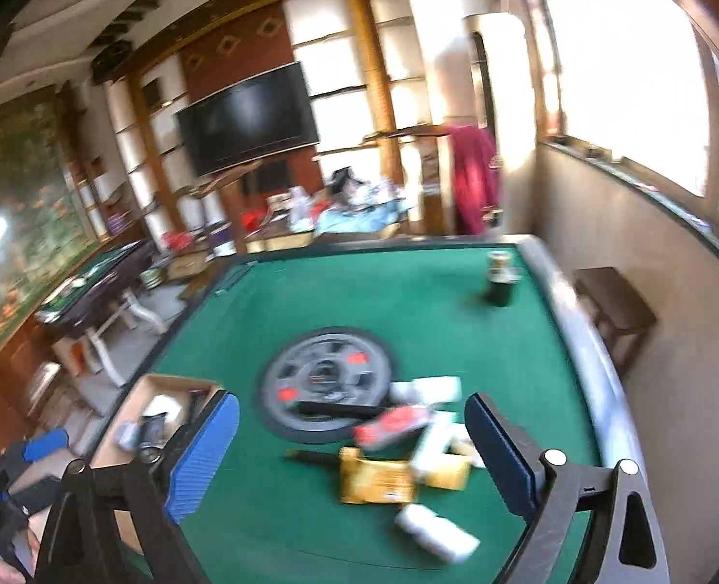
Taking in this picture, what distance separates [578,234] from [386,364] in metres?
1.501

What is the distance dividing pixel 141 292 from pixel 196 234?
928 millimetres

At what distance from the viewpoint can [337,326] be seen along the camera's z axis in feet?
1.772

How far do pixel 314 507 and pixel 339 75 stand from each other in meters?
2.403

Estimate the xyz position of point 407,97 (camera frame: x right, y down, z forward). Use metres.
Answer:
(0.351, -1.420, 1.805)

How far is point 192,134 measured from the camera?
2.023 m

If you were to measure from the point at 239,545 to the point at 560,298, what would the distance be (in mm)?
652

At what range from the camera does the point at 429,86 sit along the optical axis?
1673 millimetres

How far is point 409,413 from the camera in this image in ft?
1.084

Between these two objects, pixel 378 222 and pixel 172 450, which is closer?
pixel 172 450

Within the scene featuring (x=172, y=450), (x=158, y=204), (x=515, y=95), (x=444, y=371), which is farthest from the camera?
(x=158, y=204)

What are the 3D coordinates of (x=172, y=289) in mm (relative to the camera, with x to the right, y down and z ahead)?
(-1856, -55, 2552)

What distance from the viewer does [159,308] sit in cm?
228.9

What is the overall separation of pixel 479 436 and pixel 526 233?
7.241ft

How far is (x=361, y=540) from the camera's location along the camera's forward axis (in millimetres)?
237

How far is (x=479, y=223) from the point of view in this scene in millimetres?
1208

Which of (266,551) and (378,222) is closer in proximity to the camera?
(266,551)

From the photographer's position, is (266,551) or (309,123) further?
(309,123)

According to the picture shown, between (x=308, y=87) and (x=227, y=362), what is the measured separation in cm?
206.7

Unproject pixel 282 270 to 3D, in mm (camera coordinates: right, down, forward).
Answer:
(-202, -57, 764)

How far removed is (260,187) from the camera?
93.68 inches

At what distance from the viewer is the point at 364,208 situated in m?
1.962

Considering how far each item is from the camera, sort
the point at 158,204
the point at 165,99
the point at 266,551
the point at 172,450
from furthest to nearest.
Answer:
the point at 158,204 → the point at 165,99 → the point at 266,551 → the point at 172,450
